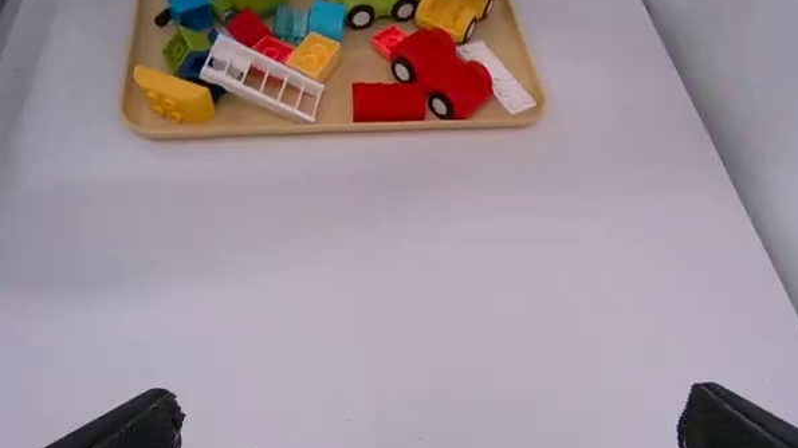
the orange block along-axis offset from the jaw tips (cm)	42.1
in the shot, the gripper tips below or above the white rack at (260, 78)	below
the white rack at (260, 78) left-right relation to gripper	left
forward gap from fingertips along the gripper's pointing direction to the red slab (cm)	39.2
